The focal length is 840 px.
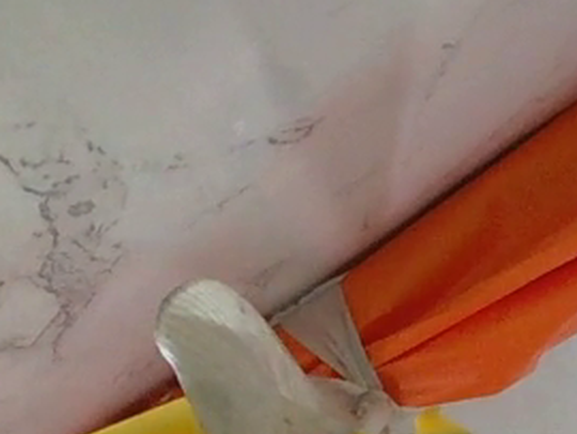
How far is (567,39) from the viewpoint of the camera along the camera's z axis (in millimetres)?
214

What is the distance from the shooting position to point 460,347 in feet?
0.938

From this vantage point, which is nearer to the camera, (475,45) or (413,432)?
(475,45)

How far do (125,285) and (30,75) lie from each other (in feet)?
0.284

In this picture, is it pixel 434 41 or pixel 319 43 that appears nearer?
pixel 319 43

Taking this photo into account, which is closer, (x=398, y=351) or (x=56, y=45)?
(x=56, y=45)

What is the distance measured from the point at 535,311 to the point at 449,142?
0.268 ft

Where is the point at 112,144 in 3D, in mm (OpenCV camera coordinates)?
(-25, -10, 115)

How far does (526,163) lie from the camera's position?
276 millimetres

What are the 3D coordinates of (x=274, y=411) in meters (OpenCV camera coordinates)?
(-0.001, 0.018, 0.077)

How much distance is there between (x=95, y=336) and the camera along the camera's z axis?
189 millimetres

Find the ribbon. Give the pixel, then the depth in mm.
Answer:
[261, 409], 77 mm

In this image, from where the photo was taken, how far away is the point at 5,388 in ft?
0.596

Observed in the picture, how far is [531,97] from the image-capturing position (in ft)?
0.798

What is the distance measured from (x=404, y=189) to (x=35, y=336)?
0.402 ft

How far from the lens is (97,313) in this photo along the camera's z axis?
17.5cm

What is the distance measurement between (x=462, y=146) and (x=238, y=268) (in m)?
0.078

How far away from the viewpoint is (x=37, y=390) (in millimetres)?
197
